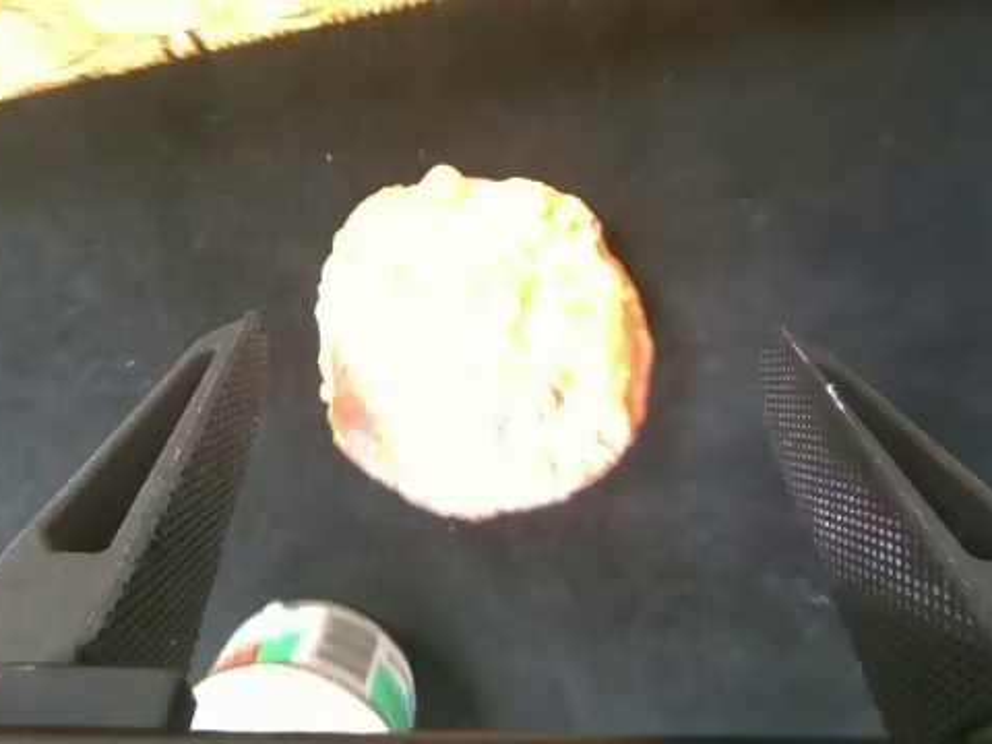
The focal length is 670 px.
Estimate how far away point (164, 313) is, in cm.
17.8
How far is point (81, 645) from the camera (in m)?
0.068
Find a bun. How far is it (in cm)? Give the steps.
Location: (482, 342)
Edge pixels: (472, 178), (497, 514)
Size in the image = √((497 − 472)² + (514 − 178)²) = 337 px
Actual size ≈ 6.9 cm
Depth = focal length × actual size ÷ size in the image = 670 × 6.9 ÷ 337 = 13.7 cm
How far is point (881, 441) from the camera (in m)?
0.097
